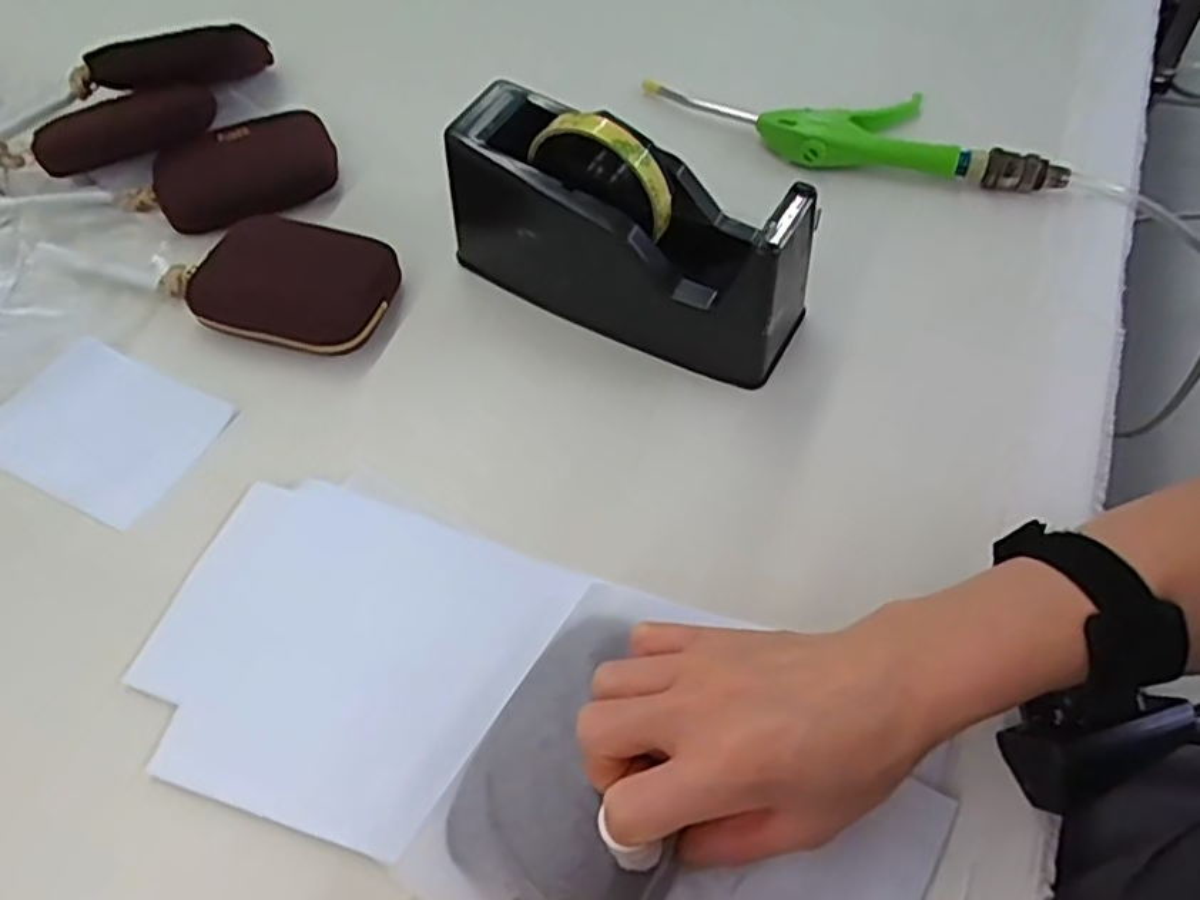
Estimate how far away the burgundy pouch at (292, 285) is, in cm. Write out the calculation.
Opposite edges: (195, 267), (386, 312)
Real size ≈ 11.6 cm
Size in the image = √((386 − 195)² + (312 − 267)²) = 196 px
Focal length ≈ 800 px
Distance from the camera = focal length × real size ÷ size in the image = 800 × 11.6 ÷ 196 = 47.3 cm
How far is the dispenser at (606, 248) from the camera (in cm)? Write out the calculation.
Opposite edges: (445, 164), (807, 292)
Real size ≈ 21.2 cm
Size in the image = √((807 − 445)² + (292 − 164)²) = 384 px
Distance from the camera = focal length × real size ÷ size in the image = 800 × 21.2 ÷ 384 = 44.2 cm
